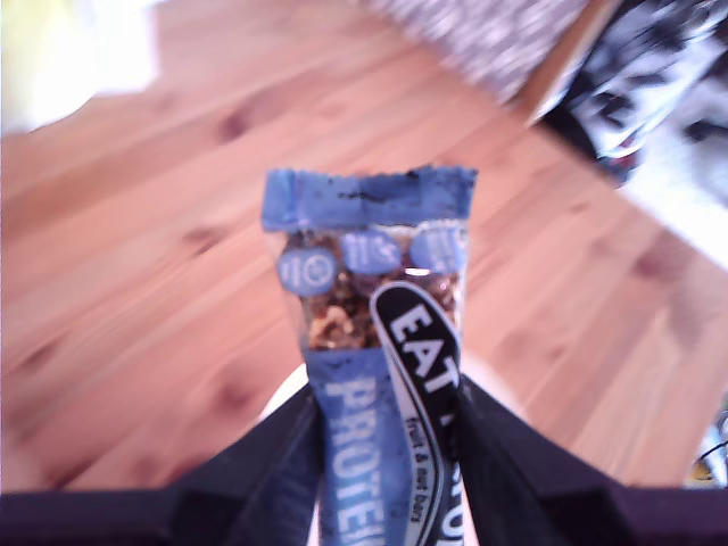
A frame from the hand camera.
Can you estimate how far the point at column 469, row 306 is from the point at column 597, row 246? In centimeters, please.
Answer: 18.1
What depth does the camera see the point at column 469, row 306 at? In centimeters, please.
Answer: 46.4
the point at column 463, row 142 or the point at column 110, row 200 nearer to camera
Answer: point at column 110, row 200
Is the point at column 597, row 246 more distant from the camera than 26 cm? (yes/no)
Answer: Yes
